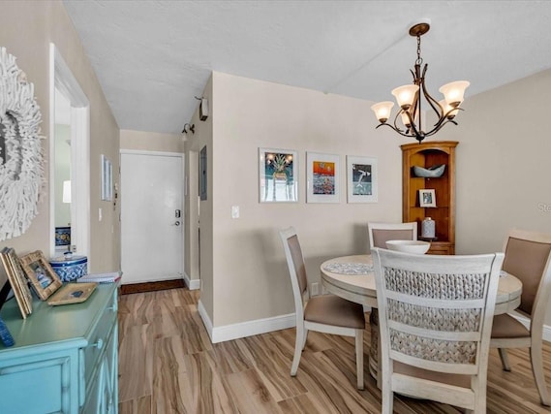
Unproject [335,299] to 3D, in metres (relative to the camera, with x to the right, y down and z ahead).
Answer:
(0.44, 0.67, 2.07)

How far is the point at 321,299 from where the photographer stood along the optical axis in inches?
82.0

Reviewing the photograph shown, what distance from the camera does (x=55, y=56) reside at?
4.73ft

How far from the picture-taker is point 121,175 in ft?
13.3

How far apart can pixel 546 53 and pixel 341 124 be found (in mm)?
1672

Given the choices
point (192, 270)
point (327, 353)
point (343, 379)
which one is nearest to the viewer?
point (343, 379)

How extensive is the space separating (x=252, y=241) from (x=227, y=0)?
179cm

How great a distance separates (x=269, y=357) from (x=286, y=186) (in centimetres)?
147

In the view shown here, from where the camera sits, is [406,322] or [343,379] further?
[343,379]

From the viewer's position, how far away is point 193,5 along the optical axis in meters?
1.63

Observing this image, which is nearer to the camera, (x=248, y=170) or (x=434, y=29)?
(x=434, y=29)

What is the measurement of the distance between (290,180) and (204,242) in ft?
3.43

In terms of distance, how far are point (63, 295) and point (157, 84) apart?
224 cm

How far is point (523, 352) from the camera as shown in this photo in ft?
7.19

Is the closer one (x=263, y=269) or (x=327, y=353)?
(x=327, y=353)

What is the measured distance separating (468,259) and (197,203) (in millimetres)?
3497

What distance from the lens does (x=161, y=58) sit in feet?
7.25

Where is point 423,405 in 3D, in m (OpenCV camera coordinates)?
(0.86, 1.15, 1.63)

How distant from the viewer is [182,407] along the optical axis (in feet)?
5.37

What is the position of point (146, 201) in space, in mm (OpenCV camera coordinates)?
(-1916, -86, 4210)

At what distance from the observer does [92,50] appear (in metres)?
2.09

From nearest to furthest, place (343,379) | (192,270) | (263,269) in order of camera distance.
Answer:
(343,379), (263,269), (192,270)

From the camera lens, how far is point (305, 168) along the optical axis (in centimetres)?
283
